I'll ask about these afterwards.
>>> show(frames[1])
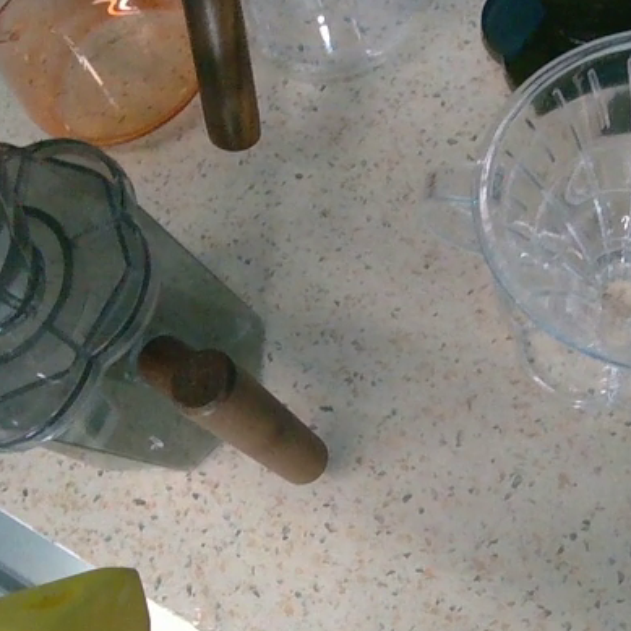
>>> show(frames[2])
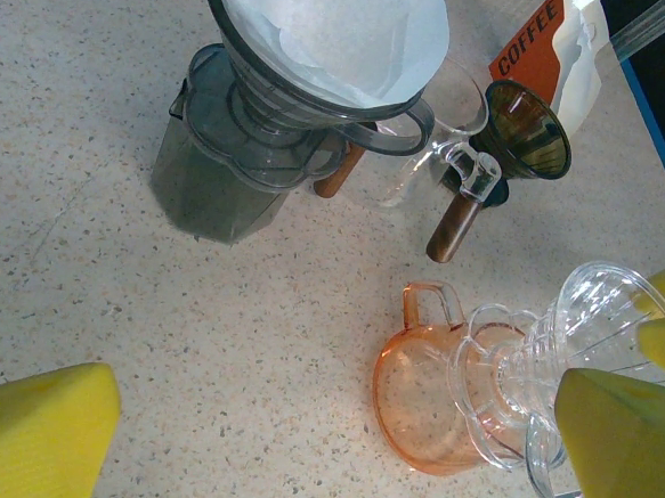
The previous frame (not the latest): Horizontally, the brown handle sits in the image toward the left.
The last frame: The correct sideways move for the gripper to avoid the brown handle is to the left.
